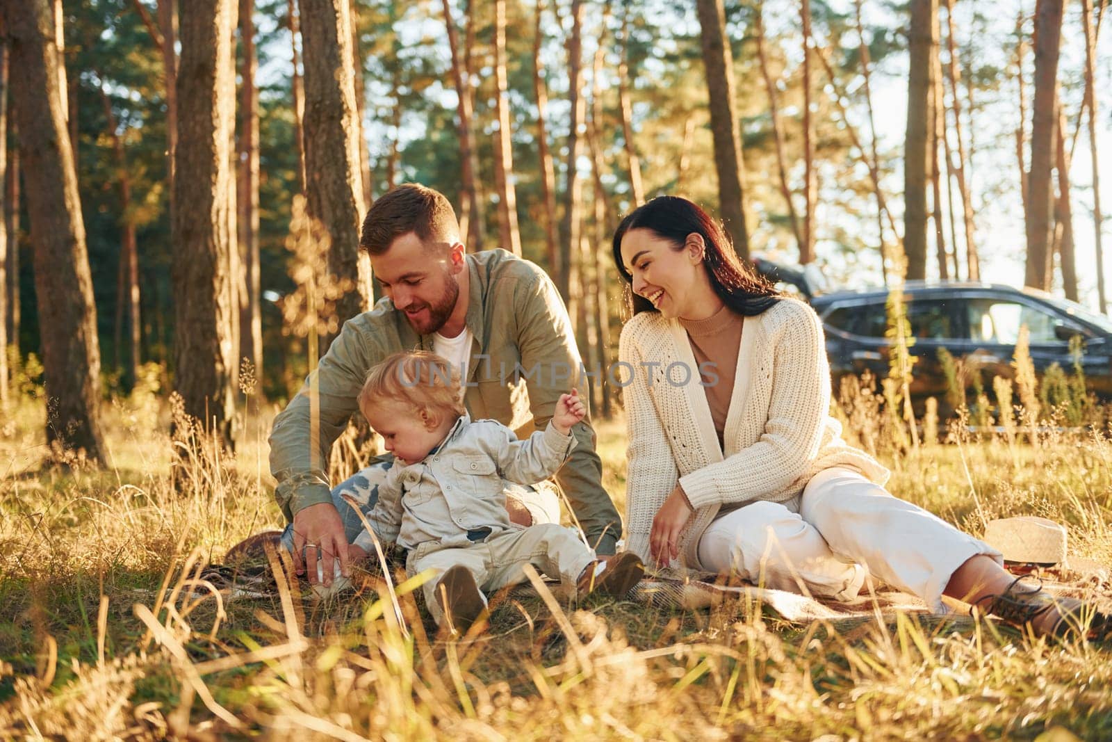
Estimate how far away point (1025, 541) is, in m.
3.541
